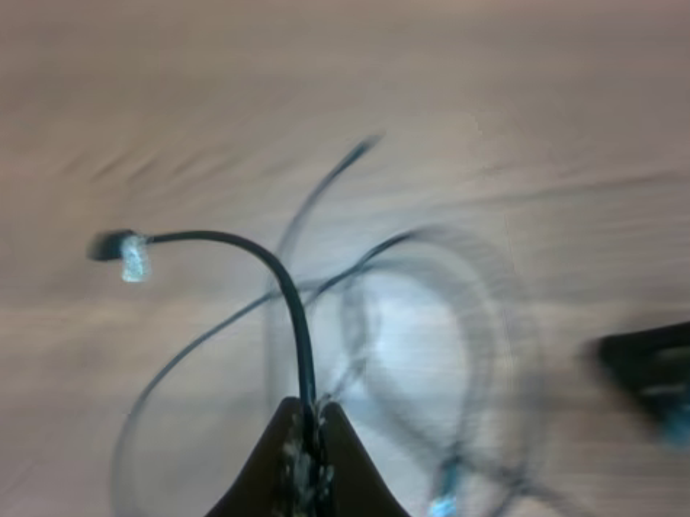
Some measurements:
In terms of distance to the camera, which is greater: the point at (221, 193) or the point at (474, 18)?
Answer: the point at (474, 18)
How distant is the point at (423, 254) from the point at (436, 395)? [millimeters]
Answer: 111 mm
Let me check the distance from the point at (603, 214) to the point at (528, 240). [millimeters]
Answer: 76 mm
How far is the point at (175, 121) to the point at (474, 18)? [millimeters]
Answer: 302 mm
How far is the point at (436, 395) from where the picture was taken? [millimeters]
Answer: 362 mm
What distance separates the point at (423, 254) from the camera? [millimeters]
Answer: 392 mm
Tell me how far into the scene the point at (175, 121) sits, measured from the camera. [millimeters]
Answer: 398 mm
